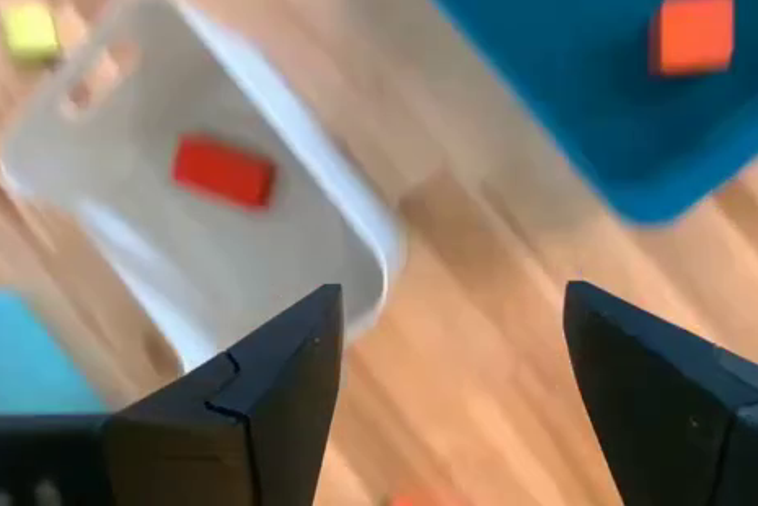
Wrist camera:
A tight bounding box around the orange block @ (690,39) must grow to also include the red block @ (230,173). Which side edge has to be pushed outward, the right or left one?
Left
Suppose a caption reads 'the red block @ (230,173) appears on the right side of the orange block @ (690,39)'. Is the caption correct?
No
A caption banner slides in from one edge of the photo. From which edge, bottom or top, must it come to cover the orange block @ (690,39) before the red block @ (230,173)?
Top
